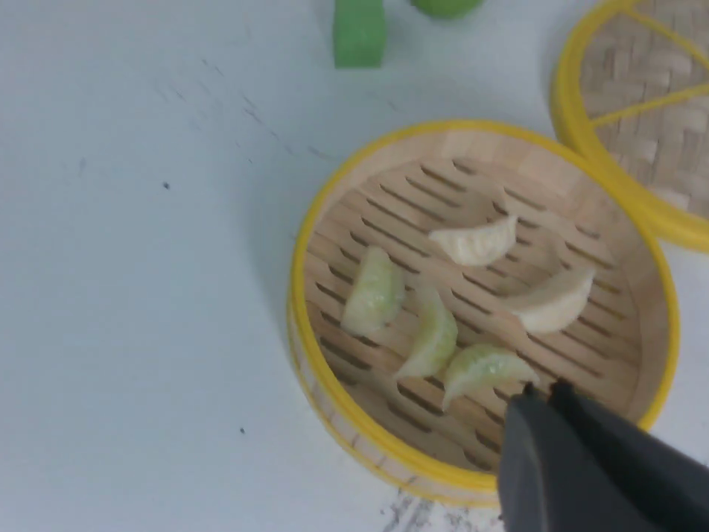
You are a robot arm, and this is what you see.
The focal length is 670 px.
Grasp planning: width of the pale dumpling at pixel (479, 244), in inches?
Maybe 1.0 in.
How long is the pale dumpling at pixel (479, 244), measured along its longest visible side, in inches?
I'd put the pale dumpling at pixel (479, 244) at 1.7 in.
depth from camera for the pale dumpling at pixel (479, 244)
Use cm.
It's roughly 41.5 cm from the lens.
